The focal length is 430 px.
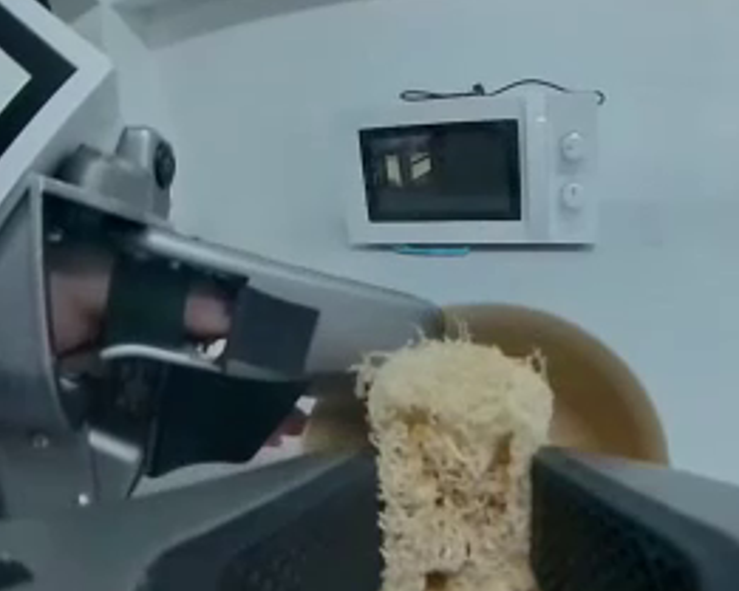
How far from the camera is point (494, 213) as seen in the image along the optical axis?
2.115 feet

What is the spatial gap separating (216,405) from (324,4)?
122.3cm

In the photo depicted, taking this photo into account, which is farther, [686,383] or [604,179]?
[604,179]

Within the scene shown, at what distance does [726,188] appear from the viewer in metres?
0.854

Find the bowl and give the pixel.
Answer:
(604,394)

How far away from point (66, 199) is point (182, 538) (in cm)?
7.9

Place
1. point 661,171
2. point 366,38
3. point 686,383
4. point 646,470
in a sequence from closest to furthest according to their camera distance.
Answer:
point 646,470, point 686,383, point 661,171, point 366,38

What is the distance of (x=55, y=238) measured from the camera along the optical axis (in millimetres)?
101

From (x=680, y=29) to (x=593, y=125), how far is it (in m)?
0.632

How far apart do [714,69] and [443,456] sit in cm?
120.6

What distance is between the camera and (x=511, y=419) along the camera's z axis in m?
0.104

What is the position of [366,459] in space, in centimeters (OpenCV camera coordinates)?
(-0.2, 4.2, 11.0)

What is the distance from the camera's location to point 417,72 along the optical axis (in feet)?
3.367

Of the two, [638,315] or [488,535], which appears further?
[638,315]

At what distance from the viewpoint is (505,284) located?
560mm

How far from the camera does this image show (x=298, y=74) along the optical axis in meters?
1.143

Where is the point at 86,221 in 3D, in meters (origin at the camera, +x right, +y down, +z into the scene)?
(-0.073, -0.017, 0.103)

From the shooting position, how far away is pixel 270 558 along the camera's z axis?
7.6 centimetres

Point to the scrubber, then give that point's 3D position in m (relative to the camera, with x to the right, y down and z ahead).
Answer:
[448,467], at (0.019, 0.045, 0.107)
